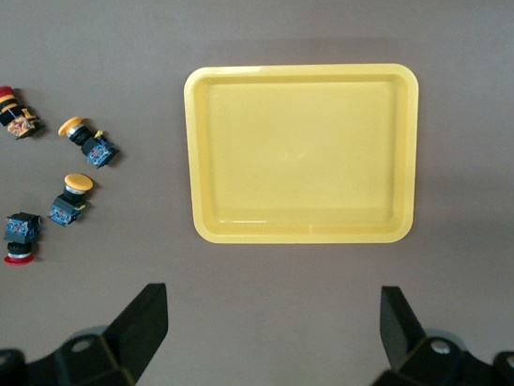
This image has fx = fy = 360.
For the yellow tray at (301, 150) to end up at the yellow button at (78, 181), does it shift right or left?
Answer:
left
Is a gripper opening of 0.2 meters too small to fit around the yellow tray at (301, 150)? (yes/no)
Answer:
yes
